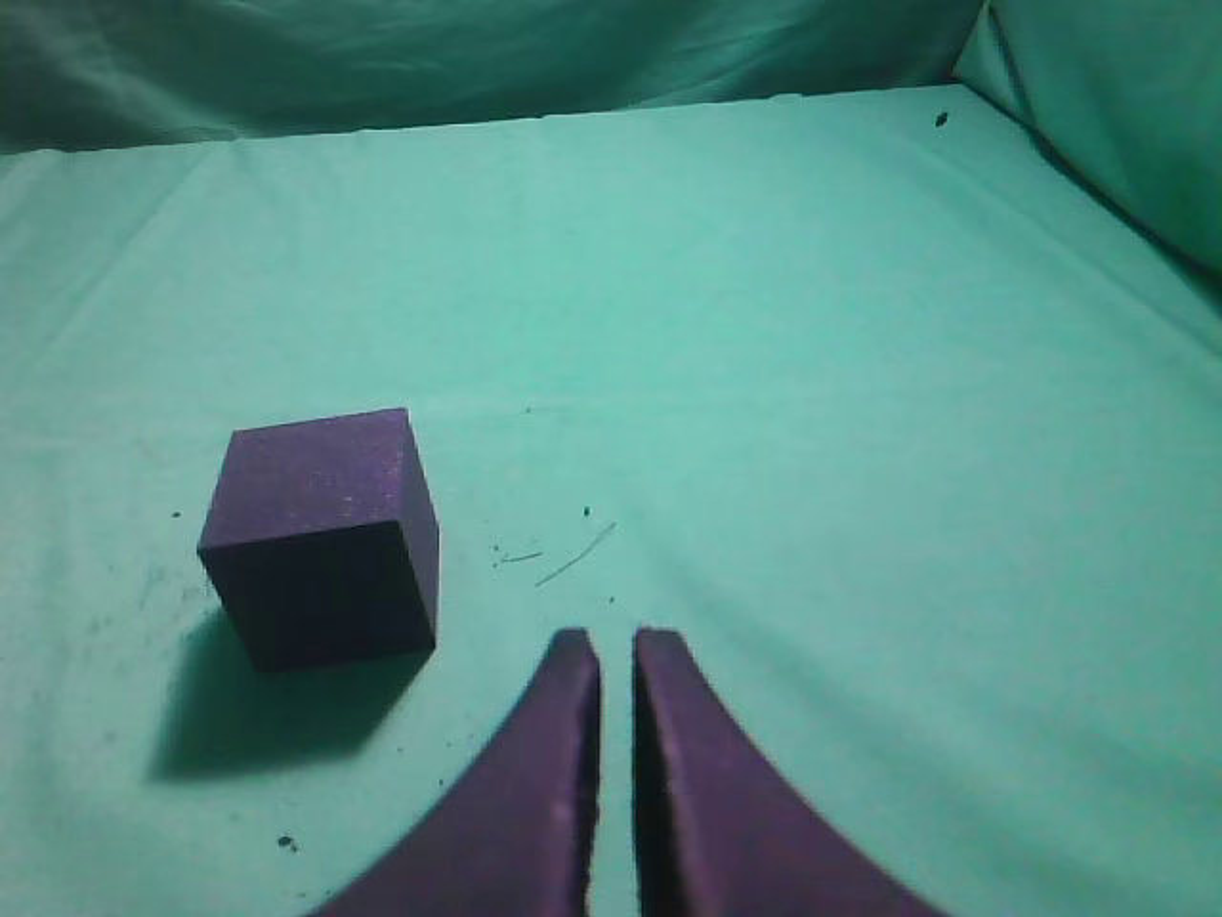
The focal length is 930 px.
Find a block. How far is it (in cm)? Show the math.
Position in the image: (319, 543)
Opposite edges: (302, 423), (334, 661)
Apparent size = √((334 - 302)² + (661 - 423)²) = 240 px
Physical size ≈ 7.4 cm
Distance from the camera = focal length × physical size / apparent size = 930 × 7.4 / 240 = 28.7 cm
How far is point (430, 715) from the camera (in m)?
0.272
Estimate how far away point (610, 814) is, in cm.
24.5
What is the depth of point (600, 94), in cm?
65.6
